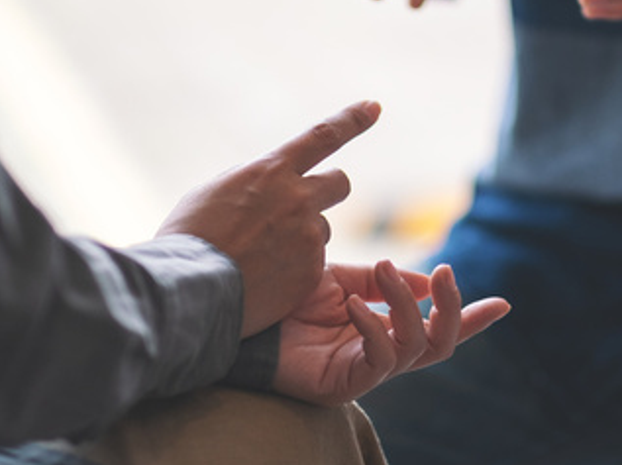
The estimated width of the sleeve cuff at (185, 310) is 0.10 metres.
